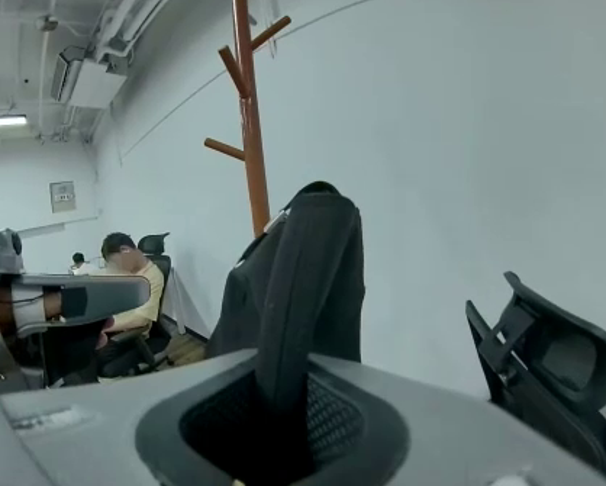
Q: Which has the lower depth value, pixel (293, 182) or the brown wooden coat rack located at (245, 112)?
A: The brown wooden coat rack located at (245, 112)
Q: Compare the depth of pixel (163, 63) and pixel (271, 160). Which is farther?
A: Pixel (163, 63)
Q: In this picture, how far from the camera is pixel (181, 240) (cm)?
A: 168 centimeters
Q: Depth ordering question: pixel (296, 167) in front of pixel (170, 157) relative to the camera? (Y/N)
A: Y
